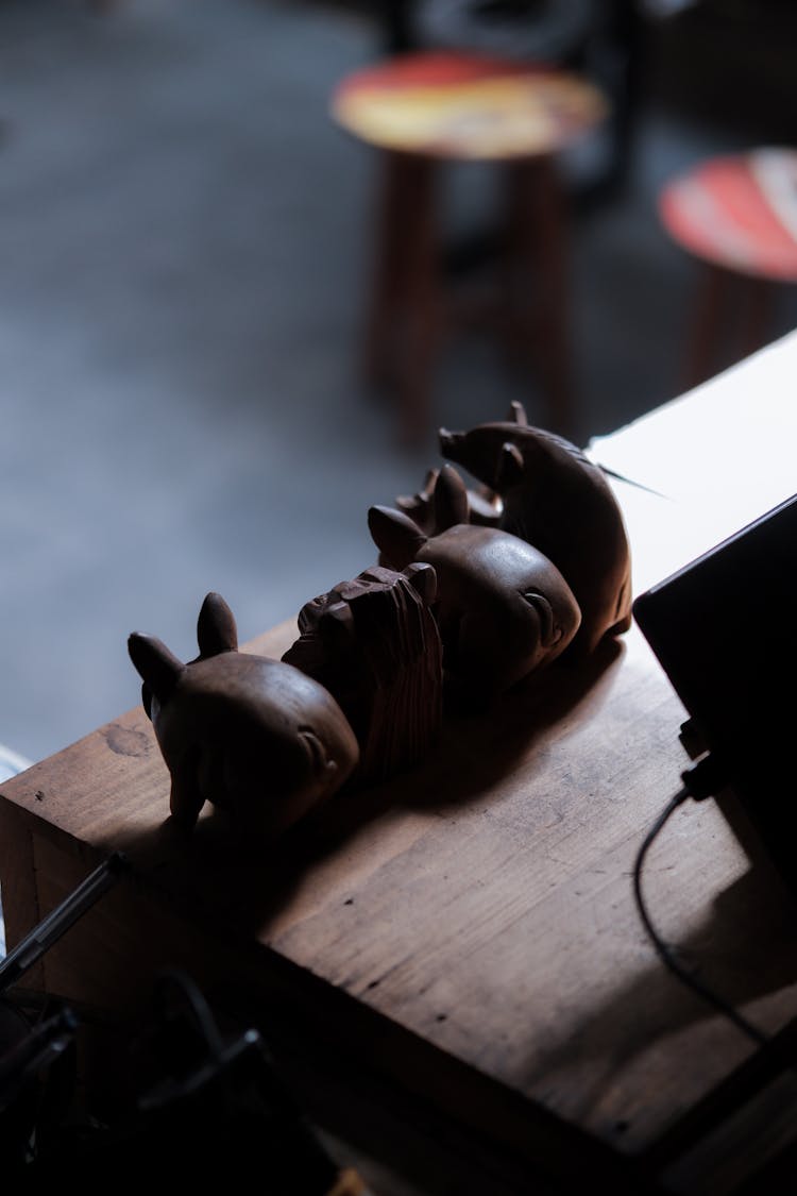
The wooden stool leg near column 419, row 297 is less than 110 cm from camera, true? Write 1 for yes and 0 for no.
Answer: 0
